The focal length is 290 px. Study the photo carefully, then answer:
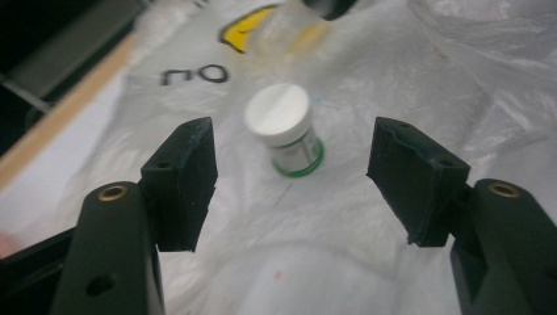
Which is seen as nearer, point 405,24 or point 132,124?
point 405,24

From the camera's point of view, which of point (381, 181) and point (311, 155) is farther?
point (311, 155)

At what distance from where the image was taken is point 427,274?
0.493 ft

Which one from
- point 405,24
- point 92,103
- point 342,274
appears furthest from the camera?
point 92,103

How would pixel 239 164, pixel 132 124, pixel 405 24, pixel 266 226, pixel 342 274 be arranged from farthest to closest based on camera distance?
pixel 132 124
pixel 405 24
pixel 239 164
pixel 266 226
pixel 342 274

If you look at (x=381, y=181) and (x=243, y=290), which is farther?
(x=243, y=290)

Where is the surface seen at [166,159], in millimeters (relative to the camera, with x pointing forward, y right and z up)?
(79, -31, 0)

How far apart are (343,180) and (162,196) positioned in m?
0.138

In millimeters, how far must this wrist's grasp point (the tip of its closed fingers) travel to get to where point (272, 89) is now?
82

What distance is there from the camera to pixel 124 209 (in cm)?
6.9

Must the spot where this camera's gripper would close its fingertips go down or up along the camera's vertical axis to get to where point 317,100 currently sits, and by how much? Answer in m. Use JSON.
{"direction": "up", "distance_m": 0.043}

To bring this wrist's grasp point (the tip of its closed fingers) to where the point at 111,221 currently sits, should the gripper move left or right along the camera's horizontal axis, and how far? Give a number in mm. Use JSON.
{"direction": "left", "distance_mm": 43}

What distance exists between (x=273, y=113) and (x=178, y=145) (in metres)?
0.089

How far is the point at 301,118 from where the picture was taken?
0.162m

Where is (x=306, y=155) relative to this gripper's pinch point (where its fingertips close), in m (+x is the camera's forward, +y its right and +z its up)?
(0.081, 0.014, -0.003)

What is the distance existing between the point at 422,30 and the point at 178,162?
24.9 cm

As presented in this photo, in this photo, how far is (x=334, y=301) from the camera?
0.515 feet

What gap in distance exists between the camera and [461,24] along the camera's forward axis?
0.233 meters

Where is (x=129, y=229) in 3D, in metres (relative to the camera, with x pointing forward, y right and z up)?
(0.062, -0.033, -0.016)

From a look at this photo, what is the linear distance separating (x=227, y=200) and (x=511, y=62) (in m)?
0.225

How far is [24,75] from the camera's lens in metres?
1.264

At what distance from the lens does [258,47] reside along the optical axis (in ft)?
0.923

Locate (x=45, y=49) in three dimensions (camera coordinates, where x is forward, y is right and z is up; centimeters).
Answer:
(131.0, -108.2, 50.5)

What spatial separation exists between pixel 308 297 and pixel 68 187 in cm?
25.0

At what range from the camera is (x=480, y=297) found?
0.061 metres

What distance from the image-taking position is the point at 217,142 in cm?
24.4

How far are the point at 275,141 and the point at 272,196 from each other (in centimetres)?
5.2
